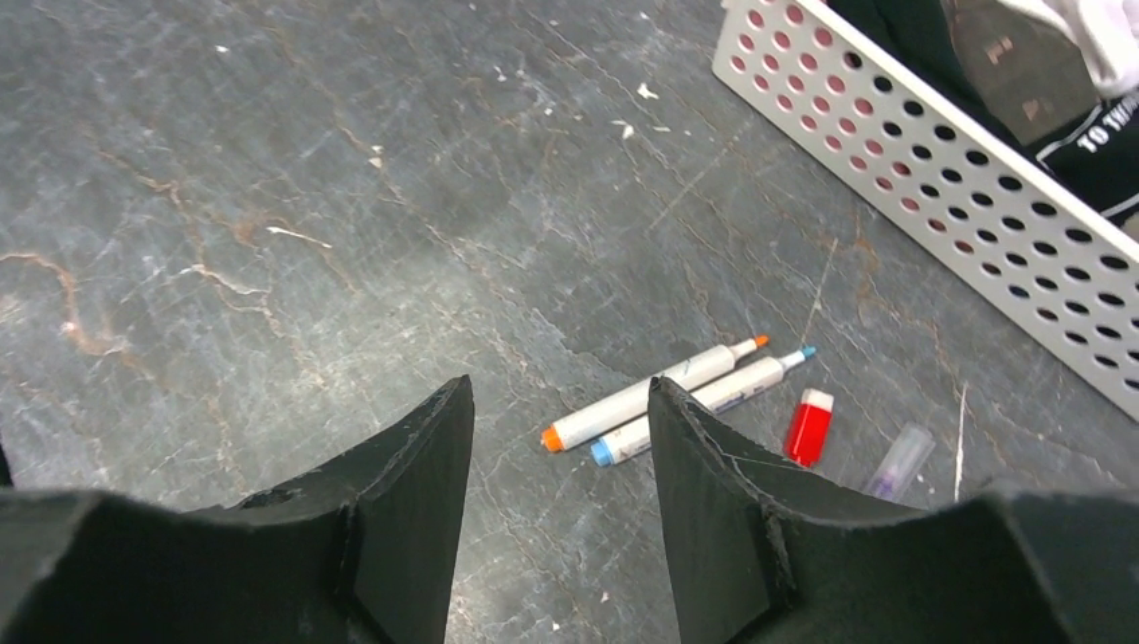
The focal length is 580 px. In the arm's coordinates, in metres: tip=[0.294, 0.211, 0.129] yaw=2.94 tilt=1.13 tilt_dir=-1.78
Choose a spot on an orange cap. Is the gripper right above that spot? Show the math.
Orange cap: pixel (551, 439)
Going straight down, the gripper lands at: (558, 420)
Gap right in the picture: about -0.003 m
Gap up in the picture: about -0.008 m
Picture right, in the arm's axes = (cos(yaw), sin(yaw)) = (cos(2.94), sin(2.94)) = (-0.980, 0.200)
Picture up, in the arm's axes = (-sin(yaw), cos(yaw)) = (-0.200, -0.980)
Move = gap right * picture right + gap up * picture up = -0.003 * (-0.980, 0.200) + (-0.008) * (-0.200, -0.980) = (0.005, 0.007) m
Target = tip + move = (0.294, 0.211) + (0.005, 0.007) = (0.299, 0.218) m
Length of the move = sqrt(0.005^2 + 0.007^2) = 0.009 m
Lined up (within 0.02 m)? 0.009 < 0.02, so yes
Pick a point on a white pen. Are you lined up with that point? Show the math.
White pen: pixel (614, 409)
Going straight down, the gripper lands at: (558, 420)
Gap right in the picture: about 0.024 m
Gap up in the picture: about 0.005 m
Picture right, in the arm's axes = (cos(yaw), sin(yaw)) = (cos(2.94), sin(2.94)) = (-0.980, 0.200)
Picture up, in the arm's axes = (-sin(yaw), cos(yaw)) = (-0.200, -0.980)
Move = gap right * picture right + gap up * picture up = 0.024 * (-0.980, 0.200) + 0.005 * (-0.200, -0.980) = (-0.025, 0.000) m
Target = tip + move = (0.294, 0.211) + (-0.025, 0.000) = (0.269, 0.211) m
Length of the move = sqrt((-0.025)^2 + 0.000^2) = 0.025 m
Lined up (within 0.02 m)? 0.025 >= 0.02, so no
